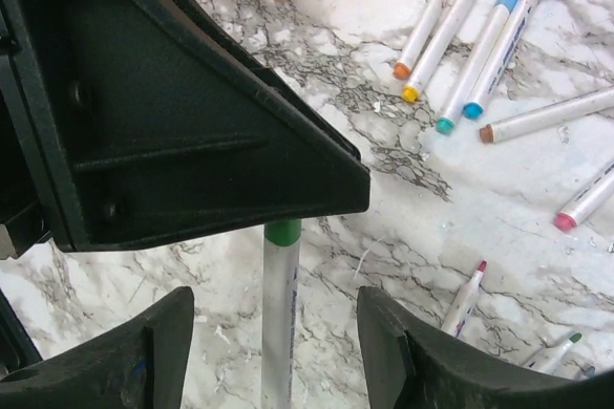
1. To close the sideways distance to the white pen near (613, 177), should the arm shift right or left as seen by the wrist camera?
Right
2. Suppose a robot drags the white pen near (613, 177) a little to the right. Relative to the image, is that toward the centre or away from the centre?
Away from the centre
